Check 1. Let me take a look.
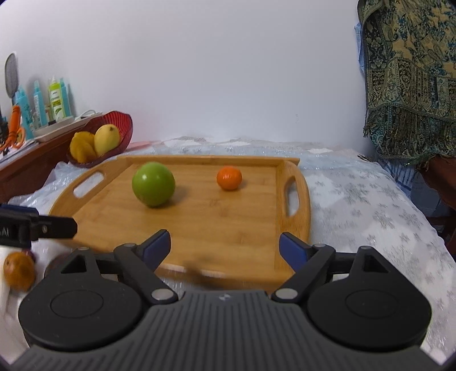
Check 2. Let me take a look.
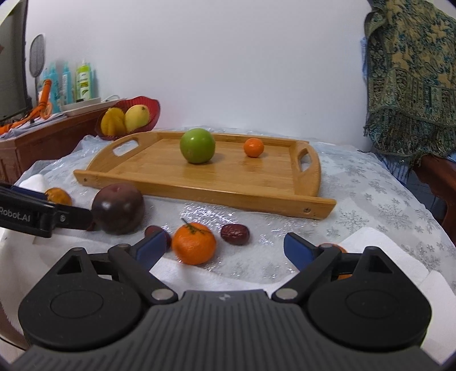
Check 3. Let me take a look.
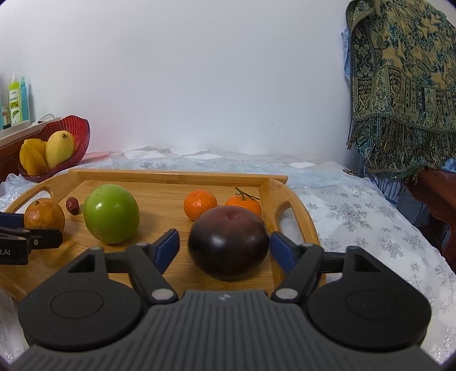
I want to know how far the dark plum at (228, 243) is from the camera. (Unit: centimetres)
13.6 cm
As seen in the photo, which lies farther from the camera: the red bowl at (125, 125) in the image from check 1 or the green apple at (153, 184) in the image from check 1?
the red bowl
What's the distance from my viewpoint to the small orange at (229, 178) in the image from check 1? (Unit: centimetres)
29.5 cm
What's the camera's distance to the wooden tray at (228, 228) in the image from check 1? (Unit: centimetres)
23.8 cm
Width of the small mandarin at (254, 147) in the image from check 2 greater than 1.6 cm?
yes
